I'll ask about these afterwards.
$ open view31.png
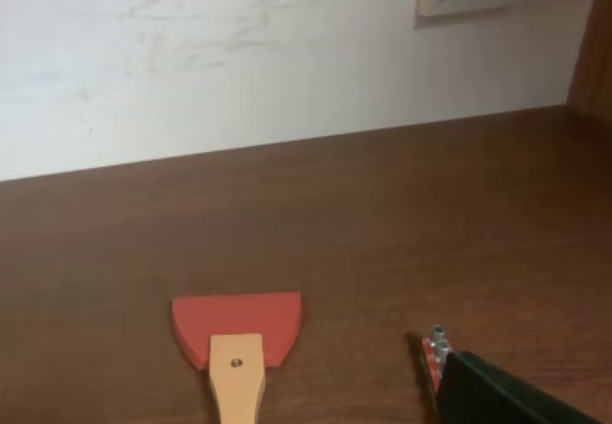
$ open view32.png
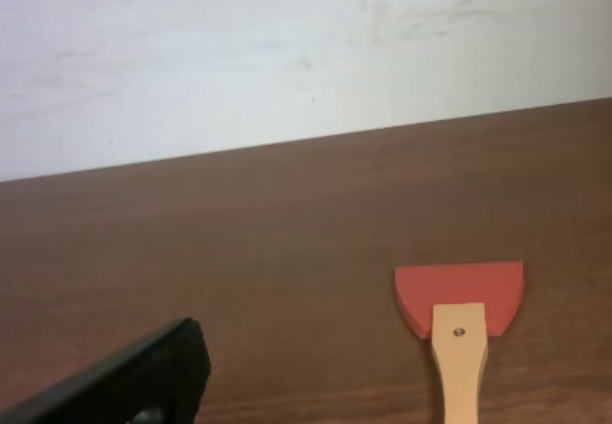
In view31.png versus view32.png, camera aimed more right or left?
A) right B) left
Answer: A) right
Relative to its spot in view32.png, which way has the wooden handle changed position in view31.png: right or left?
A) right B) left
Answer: B) left
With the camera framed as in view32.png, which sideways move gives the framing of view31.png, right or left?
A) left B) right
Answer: B) right
